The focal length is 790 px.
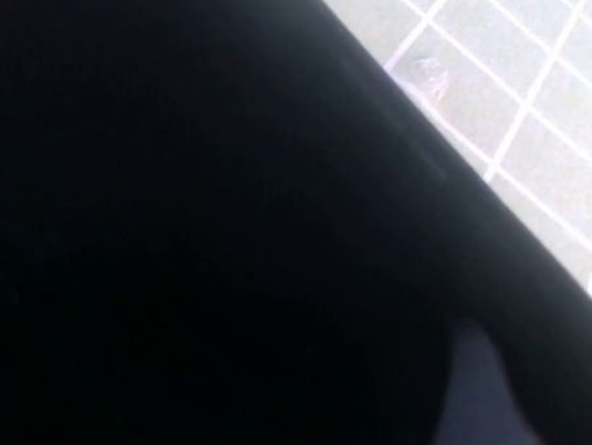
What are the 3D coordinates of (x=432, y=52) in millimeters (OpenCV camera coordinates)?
(50, -62, 289)

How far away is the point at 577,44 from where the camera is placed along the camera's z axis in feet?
1.118

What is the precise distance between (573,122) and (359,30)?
0.092 meters

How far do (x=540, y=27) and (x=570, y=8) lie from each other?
0.034 metres

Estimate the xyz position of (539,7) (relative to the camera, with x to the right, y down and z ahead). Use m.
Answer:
(0.106, -0.094, 0.346)

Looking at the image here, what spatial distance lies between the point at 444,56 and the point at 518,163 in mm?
50

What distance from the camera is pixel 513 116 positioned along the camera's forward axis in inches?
11.25

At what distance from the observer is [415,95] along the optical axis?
0.876 ft

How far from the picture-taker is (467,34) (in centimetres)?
30.7

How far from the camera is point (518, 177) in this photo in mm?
266

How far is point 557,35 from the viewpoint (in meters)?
0.339

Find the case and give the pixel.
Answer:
(223, 194)

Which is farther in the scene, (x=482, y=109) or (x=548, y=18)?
(x=548, y=18)

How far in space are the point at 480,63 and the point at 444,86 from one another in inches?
1.18

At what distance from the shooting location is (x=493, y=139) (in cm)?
27.2

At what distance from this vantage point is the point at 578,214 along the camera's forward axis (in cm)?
27.1
